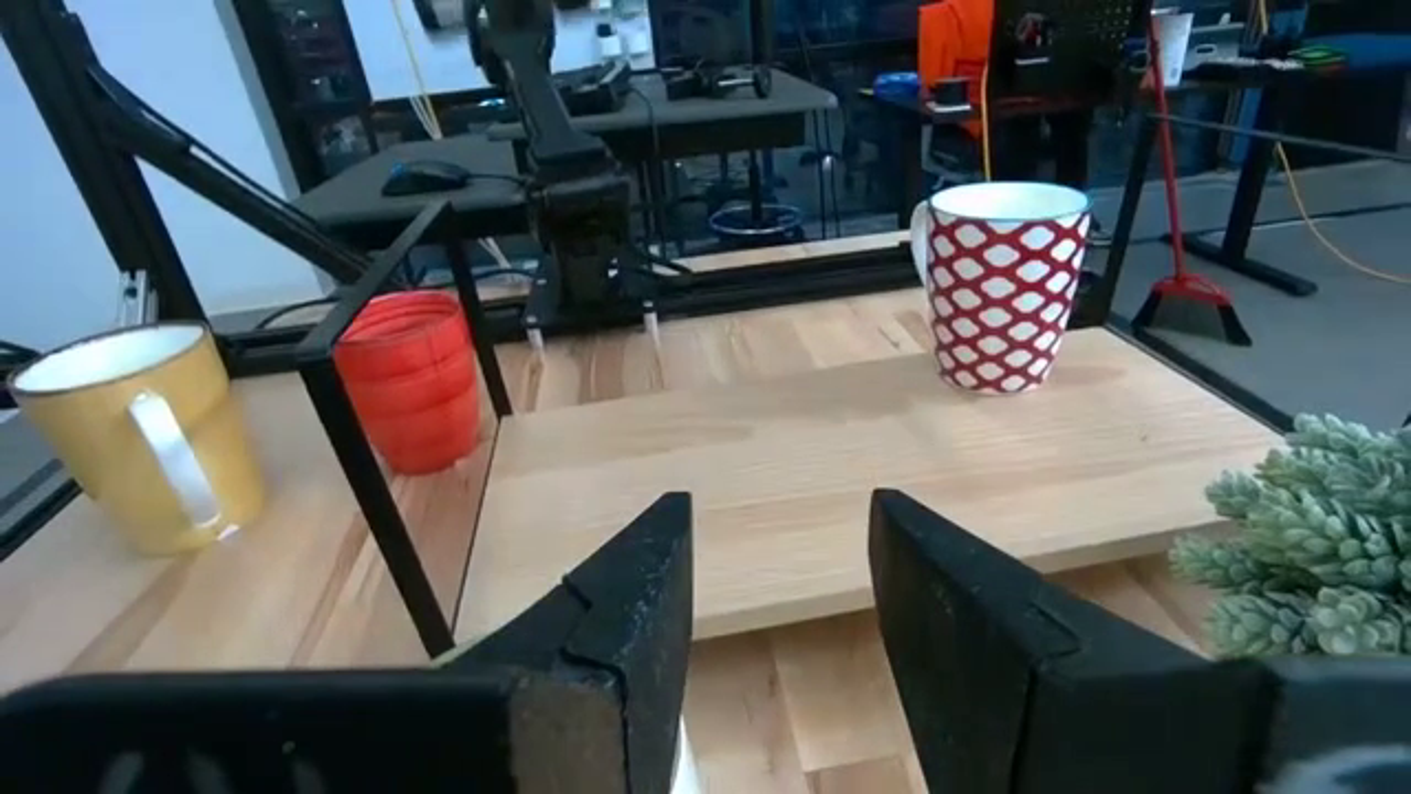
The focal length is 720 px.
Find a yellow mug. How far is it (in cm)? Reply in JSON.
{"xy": [124, 398], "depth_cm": 37.0}
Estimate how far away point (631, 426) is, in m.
0.423
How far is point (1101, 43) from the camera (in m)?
2.064
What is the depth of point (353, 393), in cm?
44.1
